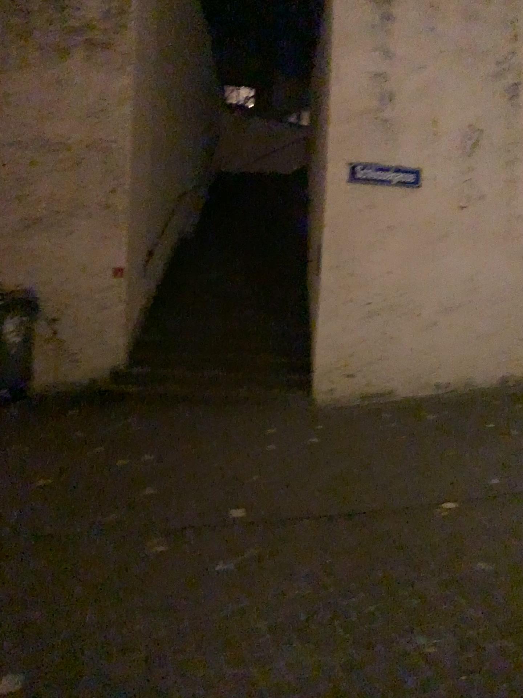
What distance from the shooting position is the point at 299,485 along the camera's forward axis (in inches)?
169

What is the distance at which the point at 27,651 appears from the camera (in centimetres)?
230

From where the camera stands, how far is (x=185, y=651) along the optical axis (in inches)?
91.3

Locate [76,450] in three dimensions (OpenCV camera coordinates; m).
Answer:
(-1.59, 0.93, 4.98)

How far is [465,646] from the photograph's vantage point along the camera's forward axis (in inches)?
93.7

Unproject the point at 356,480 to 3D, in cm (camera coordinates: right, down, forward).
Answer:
(74, 106, 442)

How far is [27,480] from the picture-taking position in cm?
433

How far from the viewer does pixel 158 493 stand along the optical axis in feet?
13.4

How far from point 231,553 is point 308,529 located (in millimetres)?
567

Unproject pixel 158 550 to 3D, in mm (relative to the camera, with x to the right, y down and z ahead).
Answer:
(-570, 1164, 3219)

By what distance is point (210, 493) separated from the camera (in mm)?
4121

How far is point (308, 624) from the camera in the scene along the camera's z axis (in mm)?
2508

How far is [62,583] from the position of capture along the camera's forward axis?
2.84 metres

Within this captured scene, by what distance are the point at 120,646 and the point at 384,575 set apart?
4.41ft

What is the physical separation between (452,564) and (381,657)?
3.15 feet
